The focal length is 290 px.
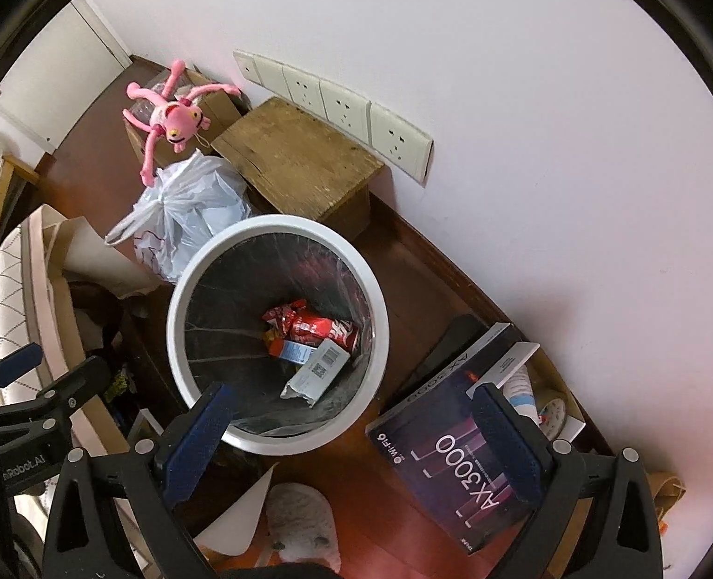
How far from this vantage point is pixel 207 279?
1.030 feet

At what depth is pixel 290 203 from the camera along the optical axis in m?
0.368

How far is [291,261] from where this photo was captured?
14.50 inches

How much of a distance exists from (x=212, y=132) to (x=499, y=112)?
0.609 metres

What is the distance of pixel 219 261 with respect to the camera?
1.025ft

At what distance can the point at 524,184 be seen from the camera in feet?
0.709

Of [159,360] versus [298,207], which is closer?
[298,207]

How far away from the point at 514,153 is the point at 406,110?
124 mm

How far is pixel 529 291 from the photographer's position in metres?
0.333

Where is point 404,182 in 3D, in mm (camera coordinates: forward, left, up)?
(389, -69, 153)

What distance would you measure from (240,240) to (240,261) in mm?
40

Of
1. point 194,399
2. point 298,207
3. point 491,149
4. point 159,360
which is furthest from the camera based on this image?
point 159,360

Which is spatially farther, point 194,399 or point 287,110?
point 287,110

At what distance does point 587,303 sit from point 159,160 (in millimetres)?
794

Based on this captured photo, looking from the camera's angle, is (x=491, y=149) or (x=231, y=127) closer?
(x=491, y=149)

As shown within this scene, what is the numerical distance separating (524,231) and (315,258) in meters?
0.242

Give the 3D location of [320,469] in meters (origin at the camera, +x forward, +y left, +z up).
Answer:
(0.471, 0.068, -0.345)

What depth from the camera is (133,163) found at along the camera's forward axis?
74.9 centimetres

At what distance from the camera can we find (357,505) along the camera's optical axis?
44.7 centimetres

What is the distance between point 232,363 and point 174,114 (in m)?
0.492

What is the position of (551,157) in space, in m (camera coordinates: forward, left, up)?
(0.168, -0.153, 0.106)

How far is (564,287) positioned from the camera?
0.865 feet

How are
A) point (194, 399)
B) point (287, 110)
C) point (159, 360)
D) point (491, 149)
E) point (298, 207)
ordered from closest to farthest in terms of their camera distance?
point (491, 149), point (194, 399), point (298, 207), point (287, 110), point (159, 360)
